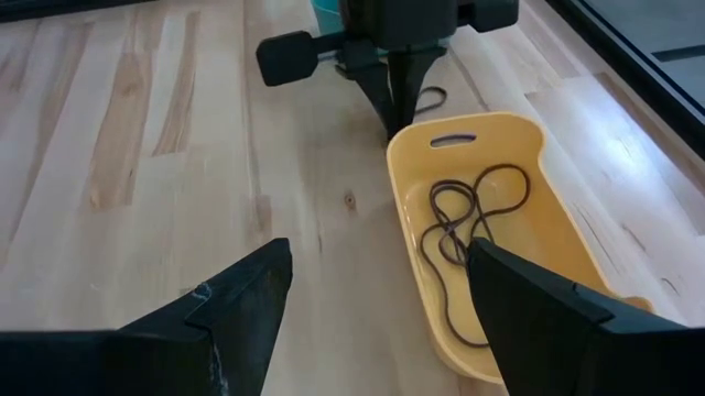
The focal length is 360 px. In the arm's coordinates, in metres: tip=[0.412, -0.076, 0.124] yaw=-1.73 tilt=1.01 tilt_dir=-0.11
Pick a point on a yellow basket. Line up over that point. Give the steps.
Yellow basket: at (537, 232)
Where the gripper would land: (383, 356)
Gap right in the image ≈ 0.105 m
Gap up in the image ≈ 0.072 m
Image right, in the arm's axes = (cos(yaw), sin(yaw)) = (cos(-1.73), sin(-1.73)) = (-0.159, -0.987)
Image up, in the arm's axes = (-sin(yaw), cos(yaw)) = (0.987, -0.159)
Move = gap right × image right + gap up × image up = 0.105 × (-0.159, -0.987) + 0.072 × (0.987, -0.159) = (0.054, -0.115) m
Target = tip + move = (0.412, -0.076) + (0.054, -0.115) = (0.466, -0.191) m
Length of the move = √(0.054² + (-0.115)²) = 0.127 m
Already lined up (within 0.02 m)? 0.127 ≥ 0.02, so no
